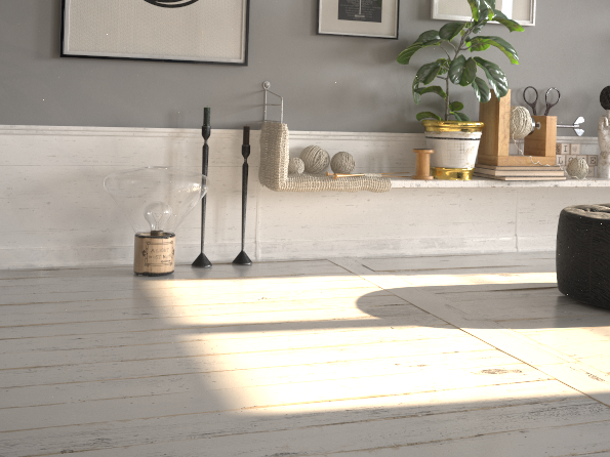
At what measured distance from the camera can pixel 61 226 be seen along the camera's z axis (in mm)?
3973

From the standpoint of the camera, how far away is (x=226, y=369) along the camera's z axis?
2544 mm

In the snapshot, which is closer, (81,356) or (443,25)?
(81,356)

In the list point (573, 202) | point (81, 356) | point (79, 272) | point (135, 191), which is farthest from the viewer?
point (573, 202)

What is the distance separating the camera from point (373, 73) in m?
4.31

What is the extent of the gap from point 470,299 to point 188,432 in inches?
65.6

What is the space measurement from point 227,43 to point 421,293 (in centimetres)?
143

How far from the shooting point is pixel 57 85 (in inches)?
153

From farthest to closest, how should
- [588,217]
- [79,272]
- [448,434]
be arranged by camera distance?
[79,272]
[588,217]
[448,434]

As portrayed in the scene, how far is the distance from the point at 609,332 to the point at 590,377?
562mm

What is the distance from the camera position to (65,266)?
156 inches

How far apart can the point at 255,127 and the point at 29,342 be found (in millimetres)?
1696

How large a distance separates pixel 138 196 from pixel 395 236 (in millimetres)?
1382

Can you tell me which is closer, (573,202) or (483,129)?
(483,129)

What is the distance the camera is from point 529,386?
242cm

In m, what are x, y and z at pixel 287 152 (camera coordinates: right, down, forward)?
(-0.08, -0.33, 3.91)

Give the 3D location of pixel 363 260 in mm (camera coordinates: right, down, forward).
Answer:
(273, 148, 4266)

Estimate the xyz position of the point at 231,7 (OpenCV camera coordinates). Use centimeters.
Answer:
(-34, -99, 403)

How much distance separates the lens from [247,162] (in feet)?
13.7

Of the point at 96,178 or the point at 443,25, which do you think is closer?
the point at 96,178

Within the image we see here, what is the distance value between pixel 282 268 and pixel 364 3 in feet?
4.29

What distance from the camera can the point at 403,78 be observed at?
14.3 ft

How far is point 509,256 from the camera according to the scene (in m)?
4.48
